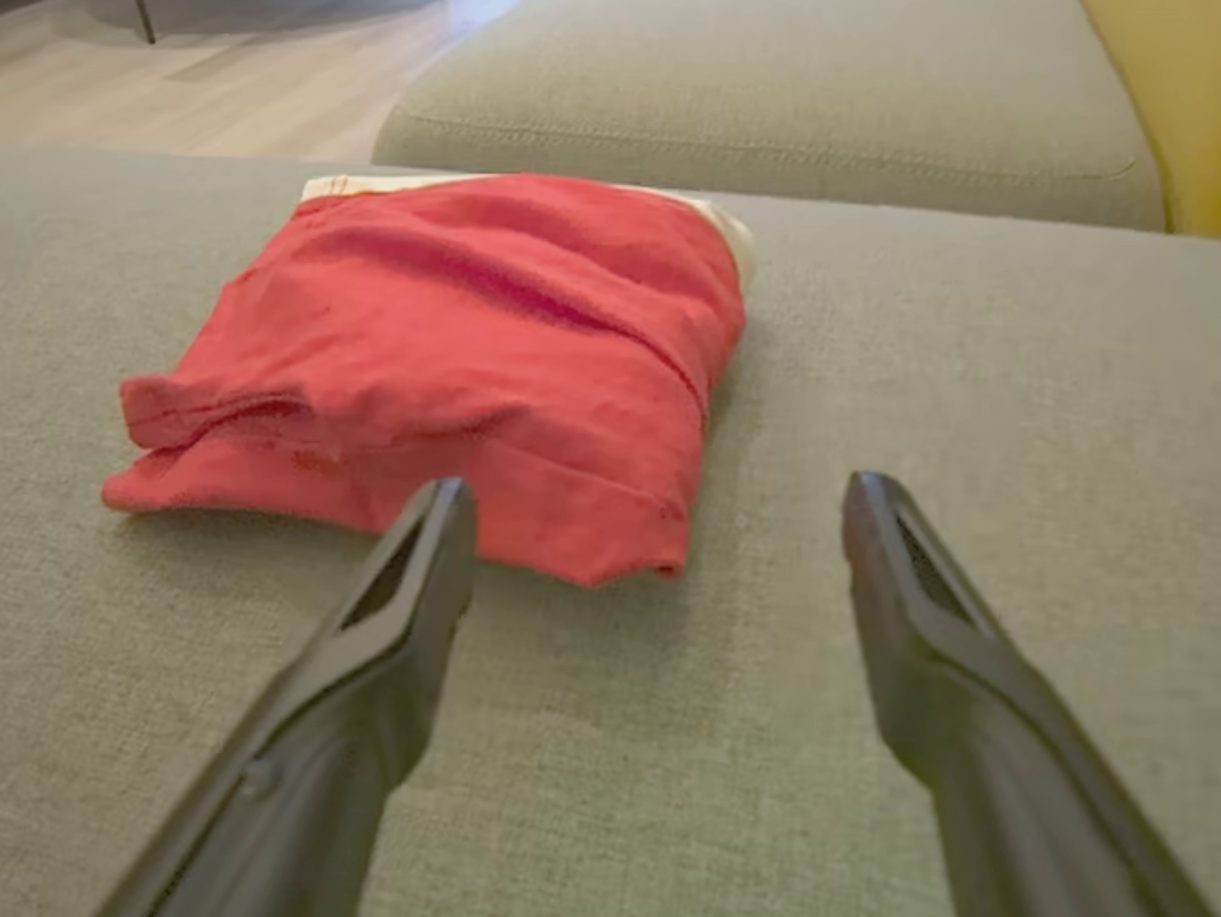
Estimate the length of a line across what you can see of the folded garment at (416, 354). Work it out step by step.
Actual size: about 14.2 cm
Endpoints: (208, 320), (707, 402)
Size in pixels = sqrt((707 - 208)^2 + (402 - 320)^2) = 506 px
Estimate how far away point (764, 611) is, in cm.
22.5
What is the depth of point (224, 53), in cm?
197.8
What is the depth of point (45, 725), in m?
0.21
